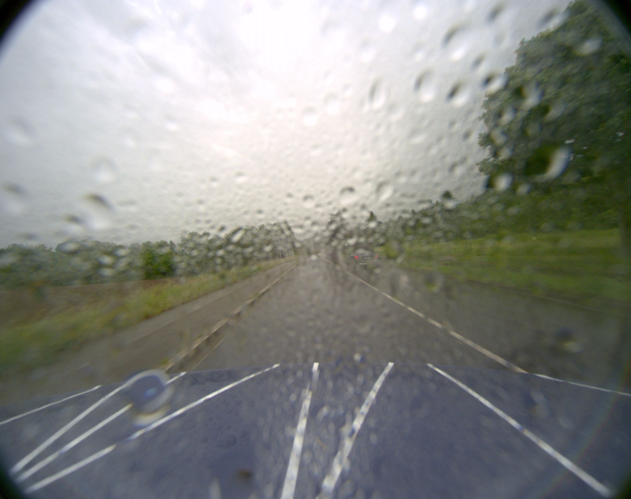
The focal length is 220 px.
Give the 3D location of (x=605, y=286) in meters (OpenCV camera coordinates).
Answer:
(8.06, 0.98, 6.19)

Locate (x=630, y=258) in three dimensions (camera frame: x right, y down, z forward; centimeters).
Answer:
(1292, 27, 914)

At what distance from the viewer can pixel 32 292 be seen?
54.5m

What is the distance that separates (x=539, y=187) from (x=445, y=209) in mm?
68897

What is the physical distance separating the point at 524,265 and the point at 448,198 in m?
70.1

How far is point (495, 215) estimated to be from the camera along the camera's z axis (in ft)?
215

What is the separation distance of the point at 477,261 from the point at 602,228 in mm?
52177

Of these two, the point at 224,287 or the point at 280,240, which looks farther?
the point at 280,240

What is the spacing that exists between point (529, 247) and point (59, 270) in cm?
11339

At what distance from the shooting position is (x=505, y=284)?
24.9 ft

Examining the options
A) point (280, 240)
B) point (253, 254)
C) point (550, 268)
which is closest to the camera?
point (550, 268)

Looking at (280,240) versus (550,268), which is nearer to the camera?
(550,268)

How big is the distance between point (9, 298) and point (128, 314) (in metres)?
71.6

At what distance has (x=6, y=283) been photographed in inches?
2725

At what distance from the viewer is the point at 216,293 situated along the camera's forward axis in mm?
8556

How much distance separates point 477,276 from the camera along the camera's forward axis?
9.91 m

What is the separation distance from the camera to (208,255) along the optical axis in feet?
177

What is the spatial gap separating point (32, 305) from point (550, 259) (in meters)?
59.2

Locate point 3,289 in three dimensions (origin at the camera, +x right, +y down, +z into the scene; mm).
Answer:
(-98076, 11581, 69250)

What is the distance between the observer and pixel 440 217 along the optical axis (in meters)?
75.9

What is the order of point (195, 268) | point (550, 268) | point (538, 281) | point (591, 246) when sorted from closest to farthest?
point (538, 281) → point (550, 268) → point (591, 246) → point (195, 268)

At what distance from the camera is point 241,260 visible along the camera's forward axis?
185ft

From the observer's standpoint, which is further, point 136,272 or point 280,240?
point 136,272
